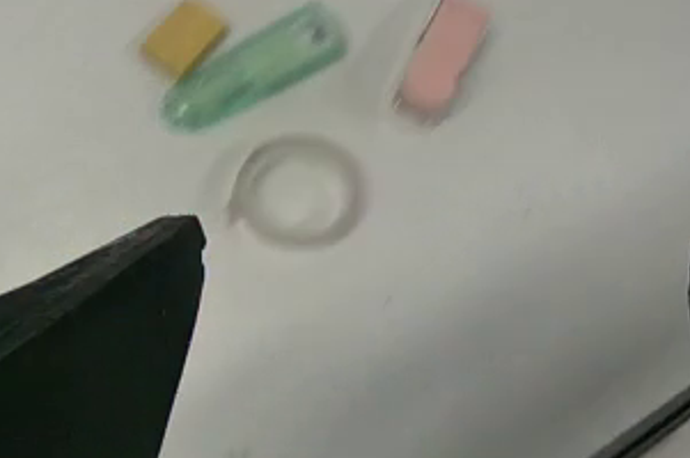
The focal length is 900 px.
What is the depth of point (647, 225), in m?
0.440
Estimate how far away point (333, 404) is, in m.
0.382
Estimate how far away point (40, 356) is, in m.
0.096
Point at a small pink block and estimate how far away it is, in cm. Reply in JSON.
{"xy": [448, 44], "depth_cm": 39.6}
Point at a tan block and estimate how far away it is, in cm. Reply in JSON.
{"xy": [193, 30], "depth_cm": 39.0}
